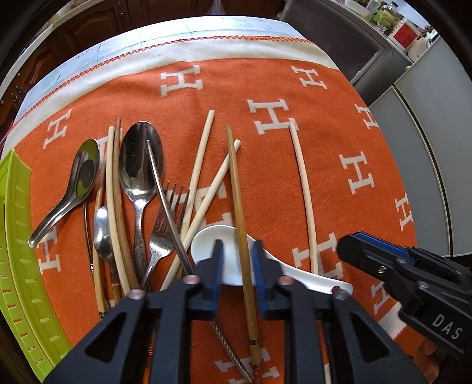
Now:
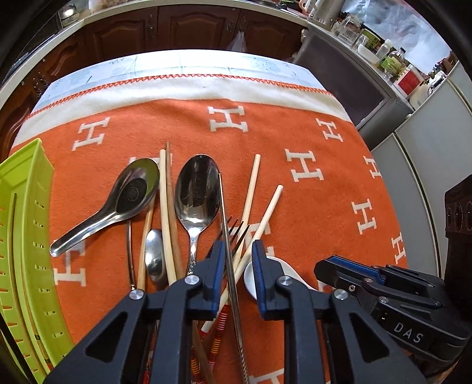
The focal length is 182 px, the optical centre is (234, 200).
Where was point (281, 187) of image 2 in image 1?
[238, 141]
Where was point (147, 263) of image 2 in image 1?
[97, 241]
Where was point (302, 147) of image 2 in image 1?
[271, 96]
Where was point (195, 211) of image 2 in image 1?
[137, 182]
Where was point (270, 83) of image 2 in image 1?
[236, 38]
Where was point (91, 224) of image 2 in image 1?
[57, 212]
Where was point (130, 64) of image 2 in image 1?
[94, 53]
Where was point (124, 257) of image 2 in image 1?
[84, 238]
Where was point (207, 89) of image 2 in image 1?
[162, 57]
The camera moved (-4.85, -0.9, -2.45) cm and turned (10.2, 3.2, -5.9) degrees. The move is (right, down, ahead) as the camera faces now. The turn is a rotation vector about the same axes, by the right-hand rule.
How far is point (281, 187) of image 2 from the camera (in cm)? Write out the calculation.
In image 1: (238, 141)
Lens distortion: small
With the camera's turn undone = (238, 141) rotated by (-10.2, -3.2, 5.9) degrees = (232, 175)
Shift in x = 232 - 281 = -49 px
Pixels from centre = 232 - 234 = -2 px
Depth = (focal length * move right - pixels from centre * move ahead) / shift = (182 * (-4.85) - (-2) * (-2.45)) / (-49) = (-882.7 - 4.9) / (-49) = -887.6 / (-49) = 18.1 cm
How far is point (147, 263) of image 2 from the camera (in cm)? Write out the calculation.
In image 1: (97, 241)
Lens distortion: too large to triangulate
Estimated depth ≈ 11.9 cm
